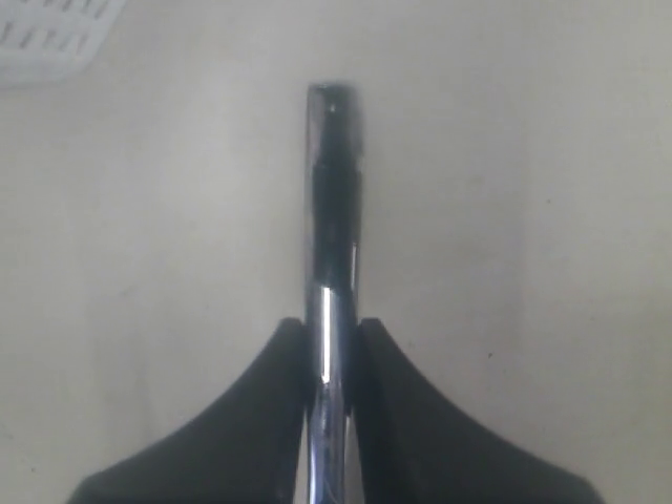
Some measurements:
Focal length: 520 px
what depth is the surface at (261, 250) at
Estimated at 0.145 meters.

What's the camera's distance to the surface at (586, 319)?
I'd say 0.149 meters.

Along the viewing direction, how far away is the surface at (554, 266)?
About 0.145 meters.

